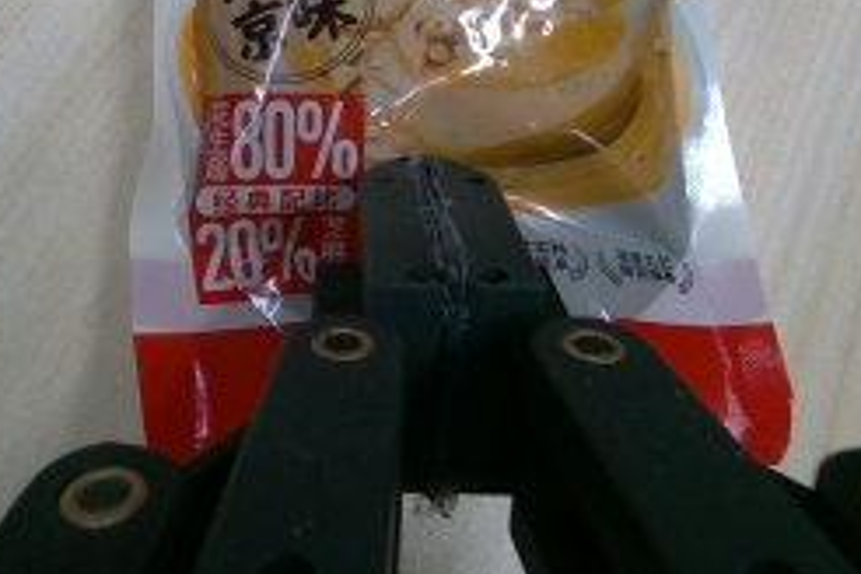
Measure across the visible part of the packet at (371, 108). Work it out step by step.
Actual span ≈ 9.2 cm
Endpoints: (155, 108), (719, 108)
Apparent span = 719 − 155 = 564 px
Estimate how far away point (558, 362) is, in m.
0.07
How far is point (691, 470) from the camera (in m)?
0.05
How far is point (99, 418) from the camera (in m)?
0.10
